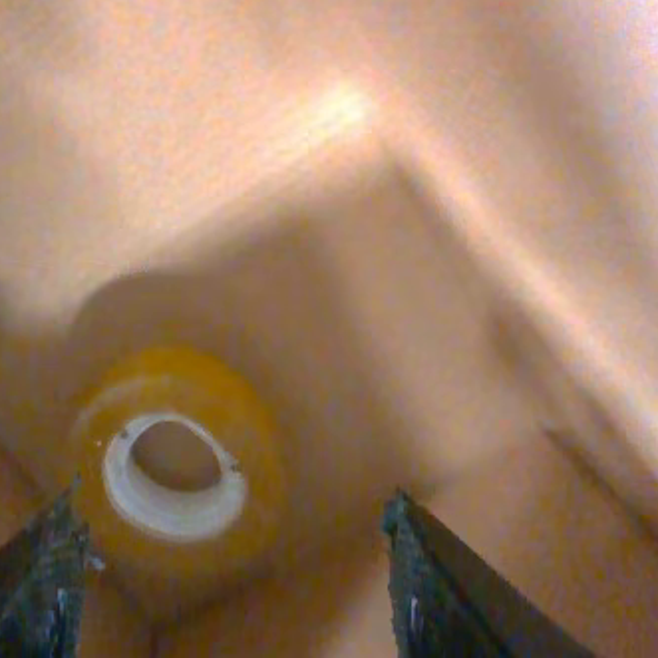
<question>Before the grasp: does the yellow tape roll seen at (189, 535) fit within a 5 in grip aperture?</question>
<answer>Yes</answer>
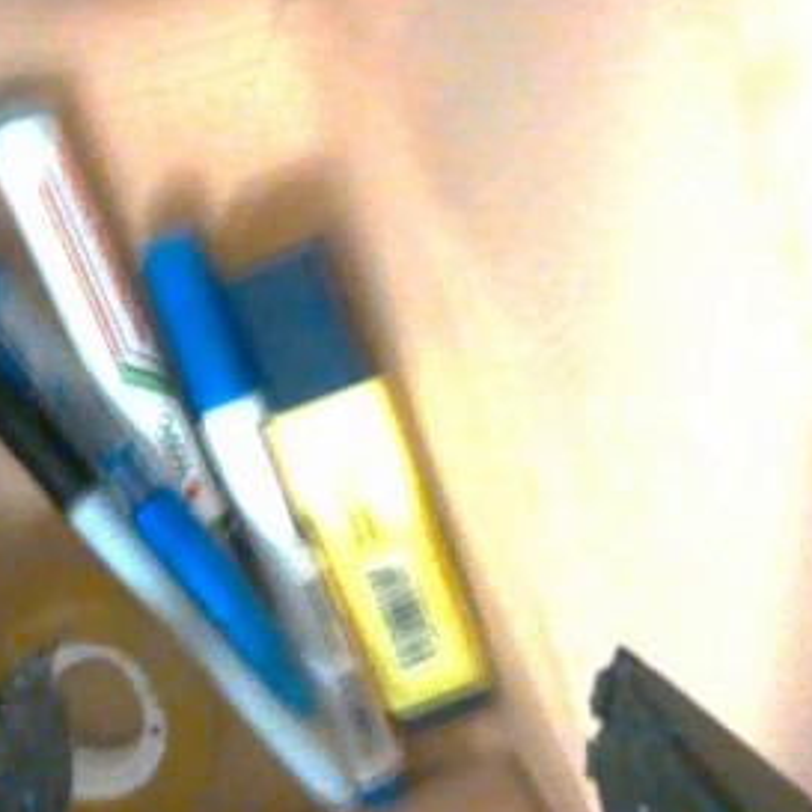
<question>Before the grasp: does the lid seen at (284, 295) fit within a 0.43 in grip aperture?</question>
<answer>No</answer>
